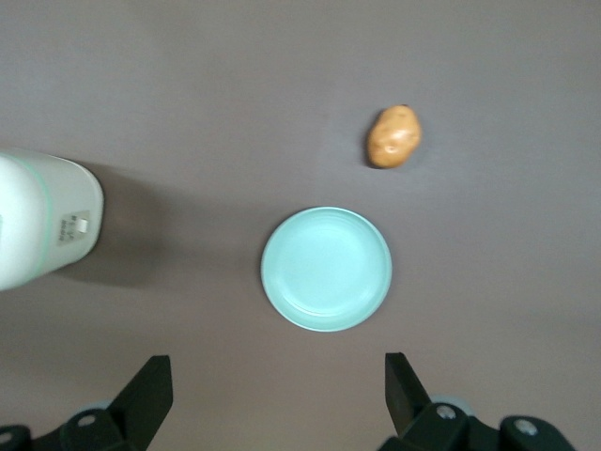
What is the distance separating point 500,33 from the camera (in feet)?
1.76

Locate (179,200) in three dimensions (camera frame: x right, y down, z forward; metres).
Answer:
(-0.195, -0.040, 0.565)

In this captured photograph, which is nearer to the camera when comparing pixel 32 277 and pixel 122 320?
pixel 32 277

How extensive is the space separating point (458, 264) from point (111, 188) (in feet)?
1.85

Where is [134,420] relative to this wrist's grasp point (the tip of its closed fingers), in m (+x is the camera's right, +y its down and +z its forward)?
(-0.042, 0.006, -0.046)

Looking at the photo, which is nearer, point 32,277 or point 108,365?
point 32,277

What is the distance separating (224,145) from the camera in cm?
55.5

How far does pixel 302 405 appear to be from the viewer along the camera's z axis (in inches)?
24.26

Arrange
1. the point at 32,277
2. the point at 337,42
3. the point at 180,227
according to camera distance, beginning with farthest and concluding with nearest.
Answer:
the point at 180,227
the point at 337,42
the point at 32,277

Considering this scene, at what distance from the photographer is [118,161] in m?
0.56

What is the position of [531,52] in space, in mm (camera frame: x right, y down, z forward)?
(343, -263, 540)

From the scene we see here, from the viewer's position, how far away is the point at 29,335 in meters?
0.59

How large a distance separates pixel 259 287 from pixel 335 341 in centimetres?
15.5

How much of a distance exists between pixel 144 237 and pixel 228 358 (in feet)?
0.79

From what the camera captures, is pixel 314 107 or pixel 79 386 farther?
pixel 79 386

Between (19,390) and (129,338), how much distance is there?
0.21 meters

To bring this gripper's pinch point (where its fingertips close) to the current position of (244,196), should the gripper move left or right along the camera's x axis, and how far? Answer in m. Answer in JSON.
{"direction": "left", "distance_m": 0.084}

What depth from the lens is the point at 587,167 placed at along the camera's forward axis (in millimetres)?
566

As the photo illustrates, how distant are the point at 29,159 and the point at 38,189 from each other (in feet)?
0.17

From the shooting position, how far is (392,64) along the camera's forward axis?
541 millimetres

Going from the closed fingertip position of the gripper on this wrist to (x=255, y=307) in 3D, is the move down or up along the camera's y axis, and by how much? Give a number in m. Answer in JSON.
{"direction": "down", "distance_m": 0.080}

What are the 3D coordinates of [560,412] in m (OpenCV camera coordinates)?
(0.445, 0.324, 0.624)

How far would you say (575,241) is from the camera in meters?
0.58

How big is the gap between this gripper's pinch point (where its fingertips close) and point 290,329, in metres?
0.46

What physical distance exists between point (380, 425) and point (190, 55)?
2.221ft

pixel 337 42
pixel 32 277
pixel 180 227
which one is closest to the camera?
pixel 32 277

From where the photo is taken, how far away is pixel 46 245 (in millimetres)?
430
